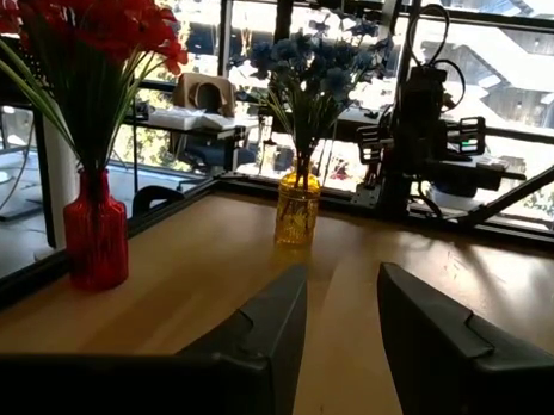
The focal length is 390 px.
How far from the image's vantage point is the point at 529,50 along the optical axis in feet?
9.525

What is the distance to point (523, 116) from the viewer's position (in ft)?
9.987

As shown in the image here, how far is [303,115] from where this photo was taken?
52.1 cm

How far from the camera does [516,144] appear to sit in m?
3.110

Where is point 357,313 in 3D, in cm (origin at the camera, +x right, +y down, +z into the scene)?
(9.1, 11.8, 42.4)

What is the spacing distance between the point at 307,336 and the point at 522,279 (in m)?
0.372

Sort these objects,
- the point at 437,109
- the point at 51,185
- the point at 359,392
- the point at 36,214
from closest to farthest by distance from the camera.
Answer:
the point at 359,392, the point at 437,109, the point at 51,185, the point at 36,214

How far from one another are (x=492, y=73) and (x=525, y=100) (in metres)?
0.360

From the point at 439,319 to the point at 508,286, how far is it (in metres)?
0.544

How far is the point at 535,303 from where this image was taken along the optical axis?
47.5 cm

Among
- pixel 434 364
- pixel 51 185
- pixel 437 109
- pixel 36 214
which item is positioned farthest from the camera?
pixel 36 214

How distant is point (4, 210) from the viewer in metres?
2.692

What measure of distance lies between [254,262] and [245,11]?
10.819ft

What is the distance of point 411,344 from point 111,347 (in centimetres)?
32.5

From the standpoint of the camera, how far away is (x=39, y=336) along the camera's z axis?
0.350m

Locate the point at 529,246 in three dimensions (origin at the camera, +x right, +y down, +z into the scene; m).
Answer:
(0.465, 0.071, 0.669)

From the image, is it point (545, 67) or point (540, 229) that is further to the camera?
point (545, 67)

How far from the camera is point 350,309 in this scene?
1.414 feet

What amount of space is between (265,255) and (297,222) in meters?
0.082

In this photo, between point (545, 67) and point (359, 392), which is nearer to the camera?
point (359, 392)

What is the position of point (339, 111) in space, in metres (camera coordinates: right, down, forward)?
(0.086, -0.130, 0.520)

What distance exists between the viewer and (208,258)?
0.520m
